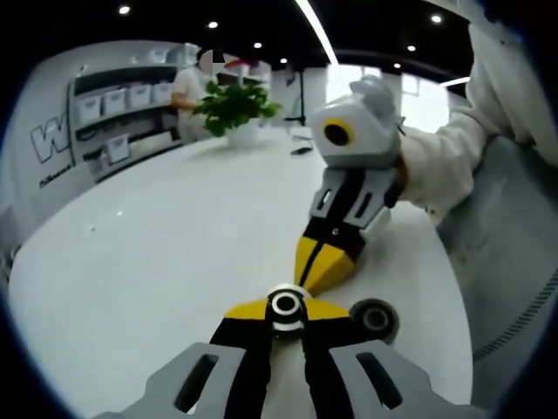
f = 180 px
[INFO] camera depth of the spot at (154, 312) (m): 0.121
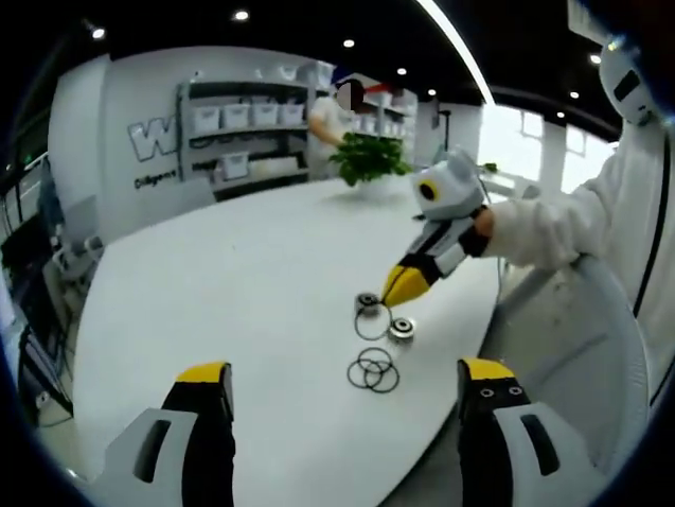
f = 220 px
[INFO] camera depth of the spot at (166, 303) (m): 0.340
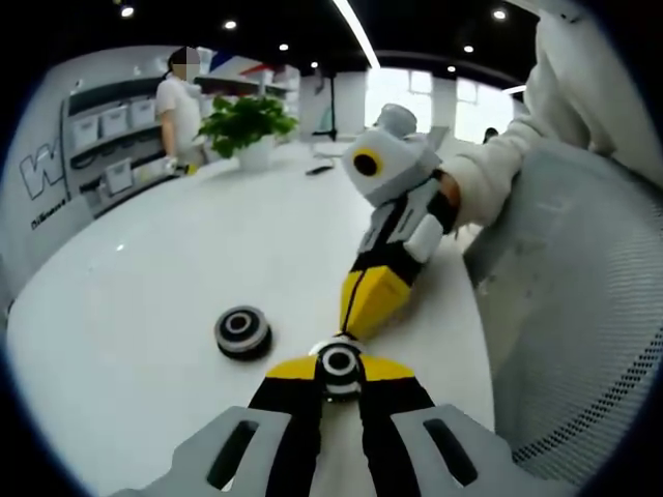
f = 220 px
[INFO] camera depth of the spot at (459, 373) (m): 0.124
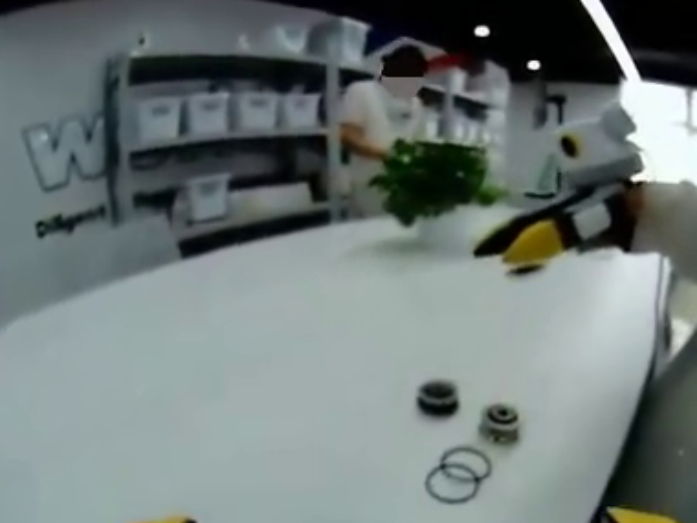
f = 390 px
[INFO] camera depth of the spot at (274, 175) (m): 3.135
